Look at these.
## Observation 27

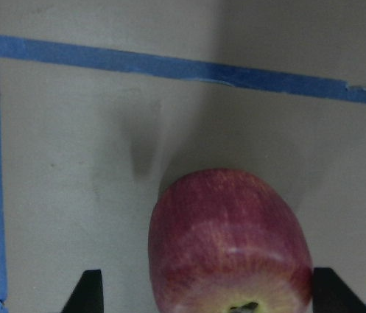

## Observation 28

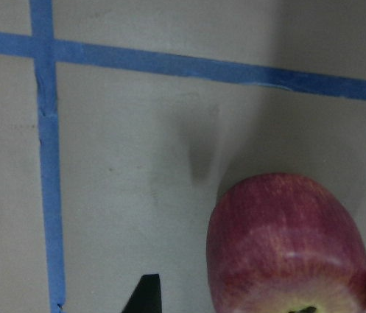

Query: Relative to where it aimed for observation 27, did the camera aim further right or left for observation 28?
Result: left
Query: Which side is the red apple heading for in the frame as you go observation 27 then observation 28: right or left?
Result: right
